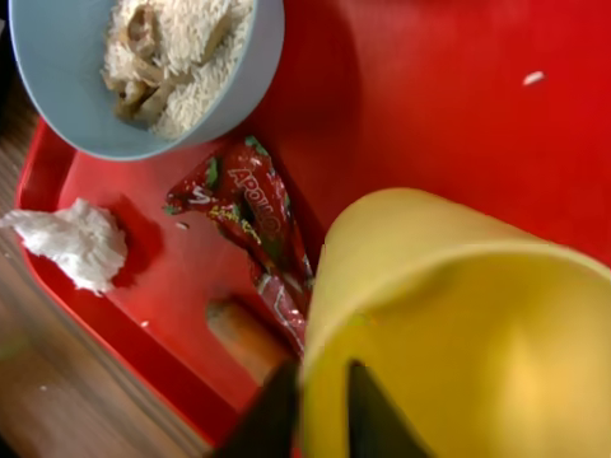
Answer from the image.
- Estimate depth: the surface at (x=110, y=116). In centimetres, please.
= 19.6
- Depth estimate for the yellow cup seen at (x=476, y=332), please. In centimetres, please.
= 12.0
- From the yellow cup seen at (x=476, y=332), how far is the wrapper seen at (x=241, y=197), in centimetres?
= 11.3
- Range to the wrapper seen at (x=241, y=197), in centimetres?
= 18.7
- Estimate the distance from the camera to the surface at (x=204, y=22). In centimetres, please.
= 17.5
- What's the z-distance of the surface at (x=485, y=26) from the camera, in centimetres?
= 15.2
